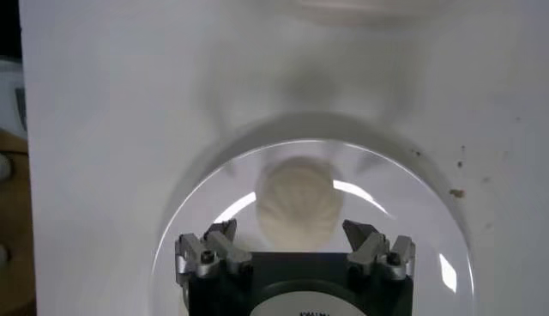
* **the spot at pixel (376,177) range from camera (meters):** 0.267
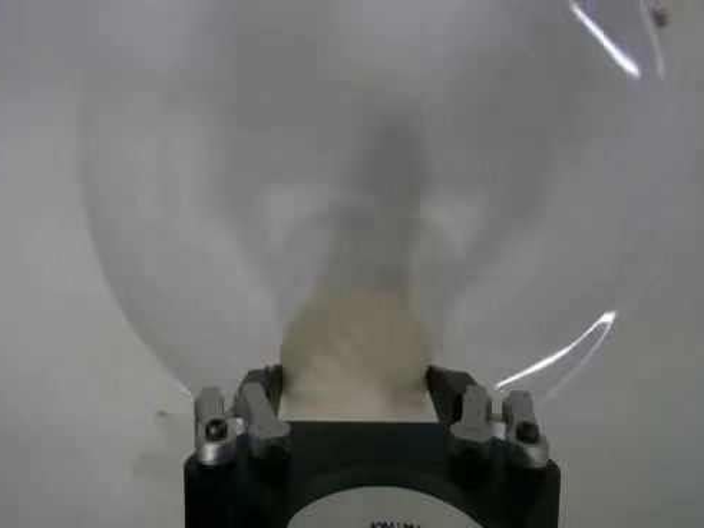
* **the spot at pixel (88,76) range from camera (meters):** 0.226
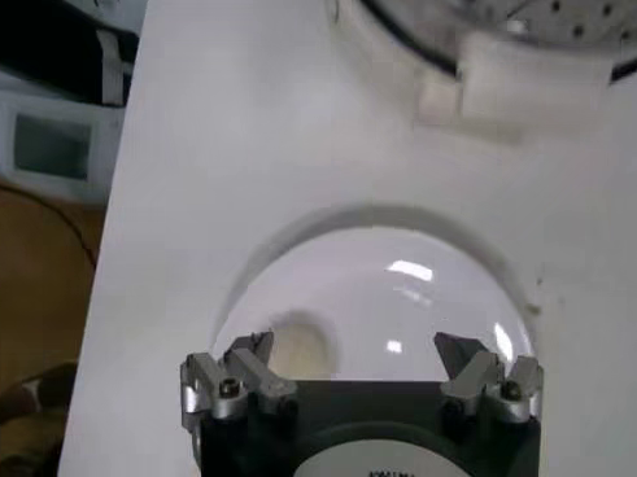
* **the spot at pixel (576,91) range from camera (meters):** 0.230
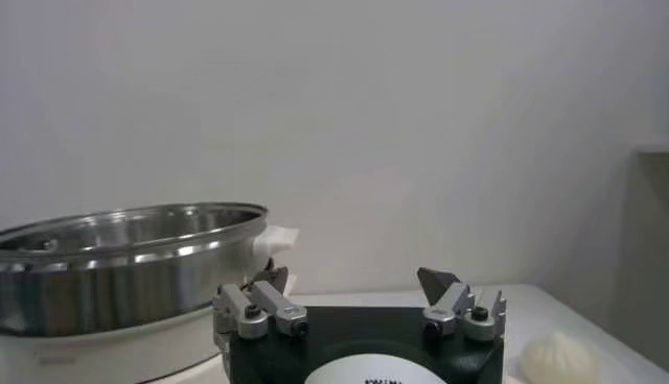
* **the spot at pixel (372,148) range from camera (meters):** 0.686
